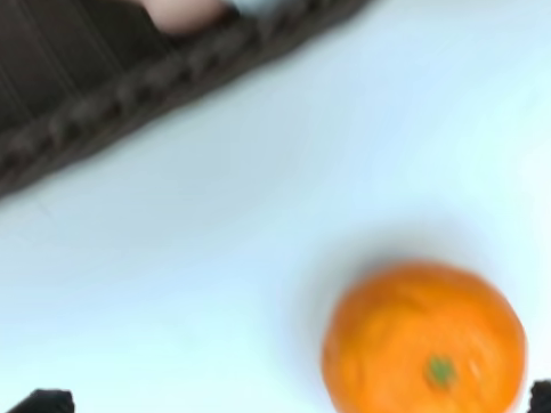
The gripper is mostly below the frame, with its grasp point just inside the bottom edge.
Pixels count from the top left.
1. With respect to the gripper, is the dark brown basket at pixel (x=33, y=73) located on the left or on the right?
left
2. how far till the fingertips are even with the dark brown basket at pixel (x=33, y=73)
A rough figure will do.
7 in
